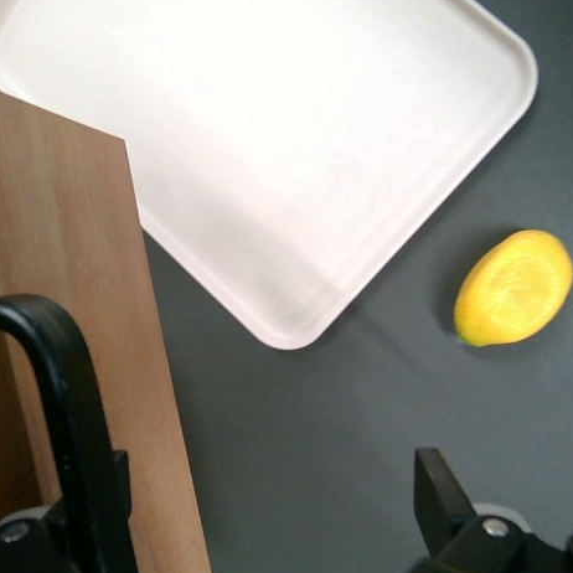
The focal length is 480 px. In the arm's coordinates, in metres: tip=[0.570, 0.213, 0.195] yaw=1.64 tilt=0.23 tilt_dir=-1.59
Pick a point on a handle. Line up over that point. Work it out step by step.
Handle: at (63, 381)
Where the gripper would land: (349, 333)
Offset right in the image: about -0.031 m
Offset up in the image: about 0.039 m (measured parallel to the ground, though from here the point appears below the landing spot)
Image right, in the arm's axes = (cos(yaw), sin(yaw)) = (cos(1.64), sin(1.64)) = (-0.069, 0.998)
Image up, in the arm's axes = (-sin(yaw), cos(yaw)) = (-0.998, -0.069)
Move = offset right * image right + offset up * image up = -0.031 * (-0.069, 0.998) + 0.039 * (-0.998, -0.069) = (-0.037, -0.034) m
Target = tip + move = (0.570, 0.213) + (-0.037, -0.034) = (0.533, 0.179) m
Distance to move = sqrt((-0.037)^2 + (-0.034)^2) = 0.050 m
Lined up to begin with (within 0.02 m)? 0.050 >= 0.02, so no
